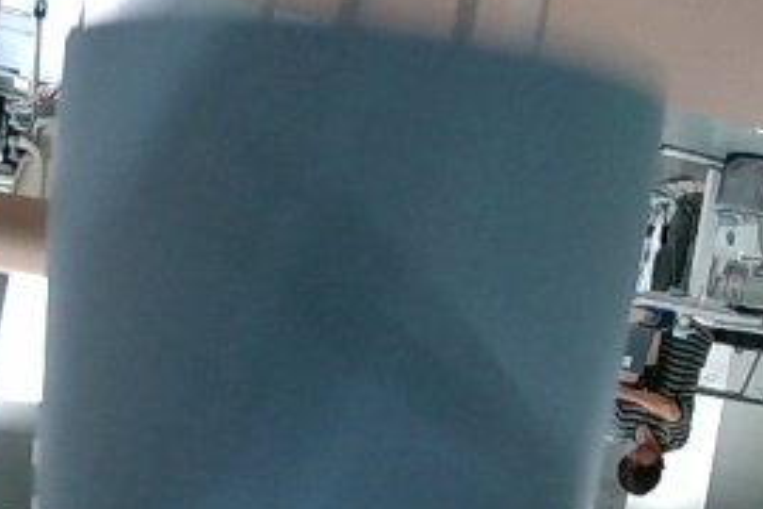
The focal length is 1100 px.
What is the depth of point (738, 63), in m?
0.628
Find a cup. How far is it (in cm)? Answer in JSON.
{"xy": [337, 456], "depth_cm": 10.9}
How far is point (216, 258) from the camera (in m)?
0.106
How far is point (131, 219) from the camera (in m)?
0.109
